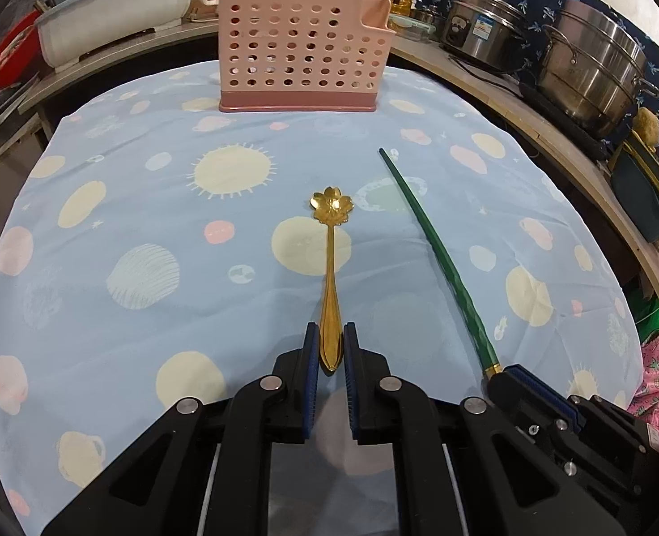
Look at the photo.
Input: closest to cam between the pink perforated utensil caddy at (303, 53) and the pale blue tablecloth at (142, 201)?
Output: the pale blue tablecloth
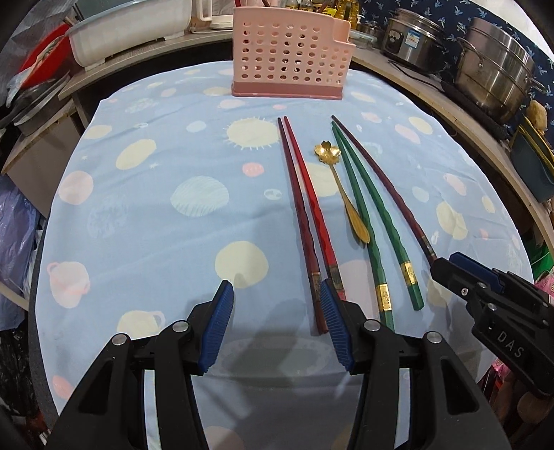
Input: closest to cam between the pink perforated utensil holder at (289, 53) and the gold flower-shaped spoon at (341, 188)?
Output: the gold flower-shaped spoon
